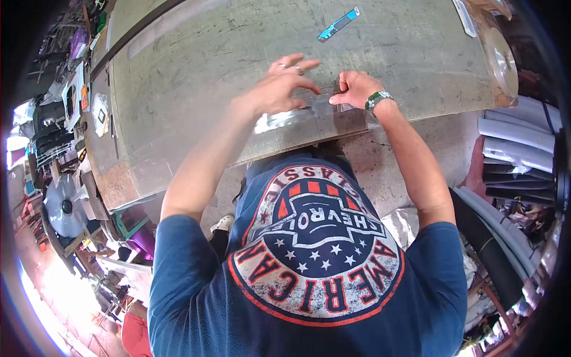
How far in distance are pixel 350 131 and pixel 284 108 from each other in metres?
0.20

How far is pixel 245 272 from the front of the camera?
177 mm

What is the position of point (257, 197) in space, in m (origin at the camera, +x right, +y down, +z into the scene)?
(-0.057, 0.040, 0.332)

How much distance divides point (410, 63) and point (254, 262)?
58.4 centimetres

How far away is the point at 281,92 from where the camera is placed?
0.29m

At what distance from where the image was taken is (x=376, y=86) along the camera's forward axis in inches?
11.94

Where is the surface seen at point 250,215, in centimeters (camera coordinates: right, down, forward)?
(-6.7, 6.9, 31.3)

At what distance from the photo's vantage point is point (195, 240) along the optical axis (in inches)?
9.41

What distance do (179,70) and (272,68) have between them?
0.919 ft

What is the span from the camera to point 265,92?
28.1 cm

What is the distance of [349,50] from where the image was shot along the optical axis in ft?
1.17

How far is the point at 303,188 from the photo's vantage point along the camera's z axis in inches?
10.81

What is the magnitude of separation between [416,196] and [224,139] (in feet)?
1.16

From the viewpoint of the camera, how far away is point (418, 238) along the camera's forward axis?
0.799 feet

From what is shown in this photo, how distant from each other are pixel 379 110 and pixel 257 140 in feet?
0.93

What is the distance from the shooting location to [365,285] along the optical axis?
0.14 metres

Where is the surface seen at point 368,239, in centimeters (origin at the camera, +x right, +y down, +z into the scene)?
(10.2, 8.0, 20.8)
